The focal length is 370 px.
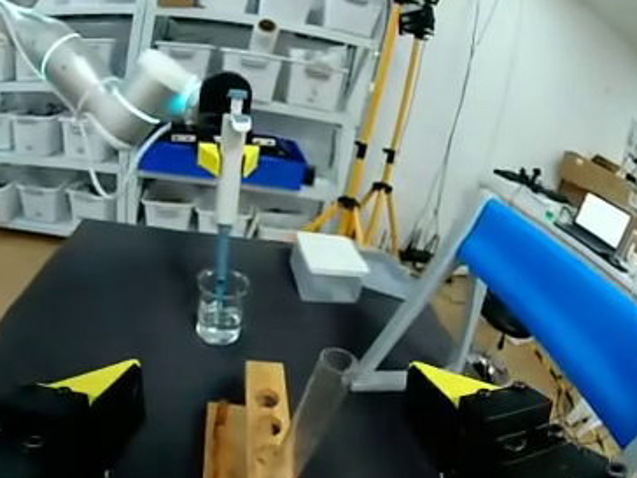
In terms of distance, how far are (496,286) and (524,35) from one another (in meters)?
2.927

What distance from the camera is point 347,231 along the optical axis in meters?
2.002

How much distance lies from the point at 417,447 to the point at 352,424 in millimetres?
82

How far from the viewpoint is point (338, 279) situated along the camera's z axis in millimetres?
592

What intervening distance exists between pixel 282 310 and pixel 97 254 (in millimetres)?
342

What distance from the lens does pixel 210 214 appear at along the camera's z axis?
1911 millimetres

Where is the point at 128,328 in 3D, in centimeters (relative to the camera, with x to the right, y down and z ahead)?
(-24.8, 11.9, 43.2)

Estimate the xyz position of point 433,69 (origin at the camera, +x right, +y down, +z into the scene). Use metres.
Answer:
(0.807, -1.146, 2.254)

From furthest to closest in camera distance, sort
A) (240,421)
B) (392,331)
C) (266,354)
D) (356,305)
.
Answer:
(356,305) → (266,354) → (392,331) → (240,421)

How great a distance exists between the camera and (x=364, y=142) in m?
1.761

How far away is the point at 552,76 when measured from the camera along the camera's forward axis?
7.942ft

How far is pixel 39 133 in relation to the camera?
1507 mm

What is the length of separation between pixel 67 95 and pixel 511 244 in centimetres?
68.3

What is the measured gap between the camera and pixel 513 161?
267.3cm

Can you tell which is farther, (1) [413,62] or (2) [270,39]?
(1) [413,62]

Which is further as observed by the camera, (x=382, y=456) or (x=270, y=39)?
(x=270, y=39)

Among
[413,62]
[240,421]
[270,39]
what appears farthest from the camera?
[413,62]

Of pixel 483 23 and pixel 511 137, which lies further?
pixel 511 137

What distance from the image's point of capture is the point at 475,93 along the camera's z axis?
2383 millimetres

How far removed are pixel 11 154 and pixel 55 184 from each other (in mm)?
386

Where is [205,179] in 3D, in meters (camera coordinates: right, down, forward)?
(-0.568, -0.304, 1.796)

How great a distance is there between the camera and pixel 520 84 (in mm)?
2410

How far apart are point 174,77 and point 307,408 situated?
1.747 ft
